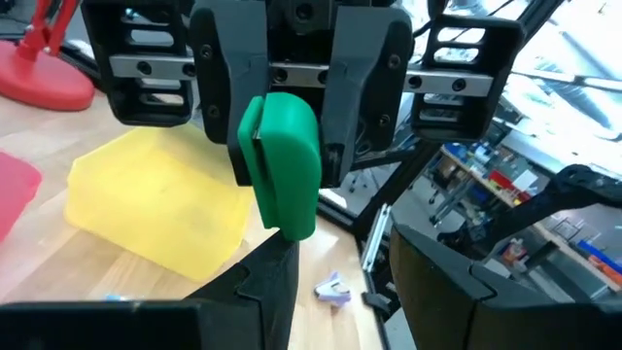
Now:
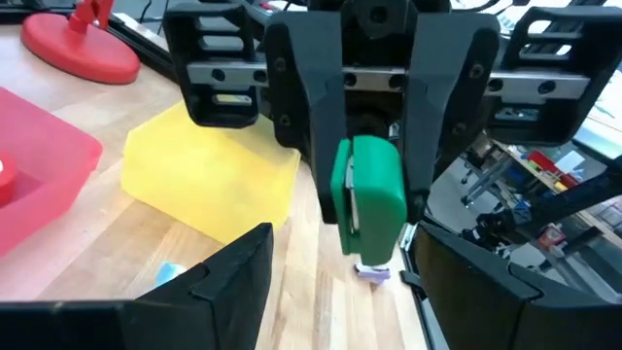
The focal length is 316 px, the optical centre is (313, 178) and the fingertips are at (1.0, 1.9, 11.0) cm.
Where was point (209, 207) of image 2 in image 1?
[159, 235]
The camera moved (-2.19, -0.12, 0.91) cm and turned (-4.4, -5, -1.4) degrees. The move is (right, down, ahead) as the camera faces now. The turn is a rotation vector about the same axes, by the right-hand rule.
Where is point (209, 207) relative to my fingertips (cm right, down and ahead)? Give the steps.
Match in image 1: (159, 235)
Lens distortion: small
Without the rotation = (159, 235) rotated by (4.4, 5, 1.4) degrees = (192, 205)
Disparity in x = 192 - 209 = -17 px
Pixels from centre = 192 - 313 = -121 px
Depth = (focal length × move right - pixels from centre × move ahead) / disparity = (316 × (-2.19) - (-121) × 0.91) / (-17) = (-692.04 - (-110.11)) / (-17) = -581.93 / (-17) = 34.2 cm
Right of the camera = (x - centre x) × depth / focal length = (209 - 313) × 34.2 / 316 = -11.3 cm
Down from the camera = (y - centre y) × depth / focal length = (207 - 178) × 34.2 / 316 = 3.1 cm
Offset = (right, down, depth) - fingertips = (-11.3, 3.1, 34.2) - (1.0, 1.9, 11.0) = (-12.3, 1.2, 23.2) cm
Between the fingers? no
